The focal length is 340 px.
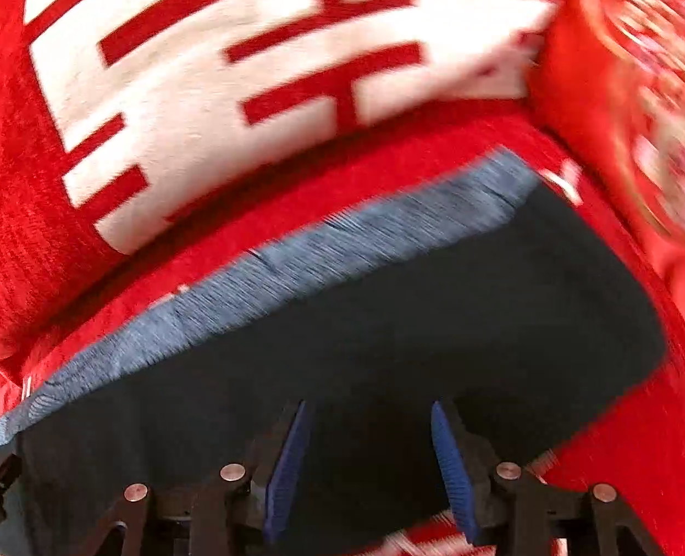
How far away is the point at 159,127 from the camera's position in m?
0.181

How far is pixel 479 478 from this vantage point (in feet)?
0.223

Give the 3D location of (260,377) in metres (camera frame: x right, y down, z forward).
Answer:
(-0.042, 0.049, 0.163)

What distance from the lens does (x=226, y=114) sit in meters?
0.192

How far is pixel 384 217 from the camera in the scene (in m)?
0.193

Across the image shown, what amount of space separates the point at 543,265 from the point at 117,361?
273 mm

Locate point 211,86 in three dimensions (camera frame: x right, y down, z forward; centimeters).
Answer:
(-8.4, -12.1, 17.7)

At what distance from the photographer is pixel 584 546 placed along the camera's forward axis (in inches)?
1.73

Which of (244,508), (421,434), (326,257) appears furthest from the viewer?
(326,257)

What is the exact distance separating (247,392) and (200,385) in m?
0.032

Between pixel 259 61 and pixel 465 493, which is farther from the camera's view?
pixel 259 61

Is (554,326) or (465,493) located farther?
(554,326)

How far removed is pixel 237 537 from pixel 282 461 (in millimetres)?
27

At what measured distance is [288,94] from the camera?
198mm

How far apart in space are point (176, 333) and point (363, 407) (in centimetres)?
12.5

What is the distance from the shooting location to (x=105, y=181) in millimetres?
189

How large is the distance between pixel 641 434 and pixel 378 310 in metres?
0.153

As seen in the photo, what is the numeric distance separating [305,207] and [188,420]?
5.72 inches

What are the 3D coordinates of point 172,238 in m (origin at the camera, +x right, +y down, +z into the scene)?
(-0.129, -0.032, 0.234)

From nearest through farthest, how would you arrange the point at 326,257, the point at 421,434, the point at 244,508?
the point at 244,508 < the point at 421,434 < the point at 326,257

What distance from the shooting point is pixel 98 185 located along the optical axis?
18.8 centimetres

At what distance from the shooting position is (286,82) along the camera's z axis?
0.191 meters
